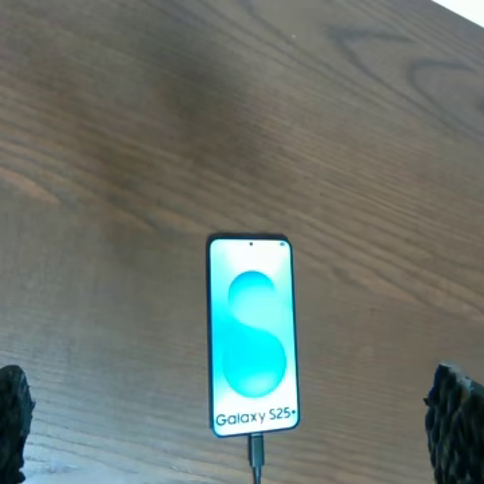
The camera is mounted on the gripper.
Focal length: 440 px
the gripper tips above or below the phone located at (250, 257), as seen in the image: below
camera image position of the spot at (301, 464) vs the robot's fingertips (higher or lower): lower
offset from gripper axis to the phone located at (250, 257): 11 millimeters right, then 101 millimeters down
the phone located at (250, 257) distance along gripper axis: 254 millimeters
